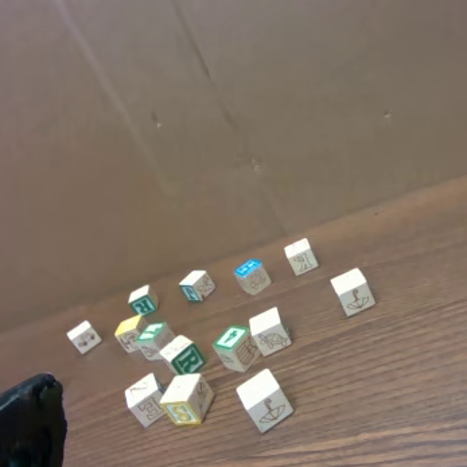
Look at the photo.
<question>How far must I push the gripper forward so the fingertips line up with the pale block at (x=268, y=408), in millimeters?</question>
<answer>~178 mm</answer>
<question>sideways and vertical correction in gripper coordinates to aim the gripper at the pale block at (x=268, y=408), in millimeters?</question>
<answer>left: 20 mm and down: 184 mm</answer>
